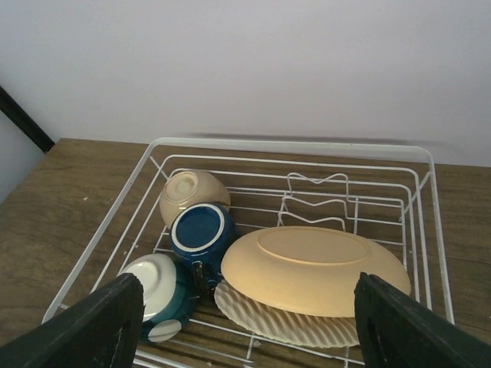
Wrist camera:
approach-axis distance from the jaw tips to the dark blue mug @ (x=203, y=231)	239 mm
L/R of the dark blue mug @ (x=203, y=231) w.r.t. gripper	left
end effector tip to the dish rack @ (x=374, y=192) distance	429 mm
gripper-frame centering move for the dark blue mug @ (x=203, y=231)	left: 55 mm, down: 140 mm
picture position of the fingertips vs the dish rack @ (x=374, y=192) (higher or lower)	lower
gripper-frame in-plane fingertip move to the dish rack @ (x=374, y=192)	right: 199 mm, down: 140 mm
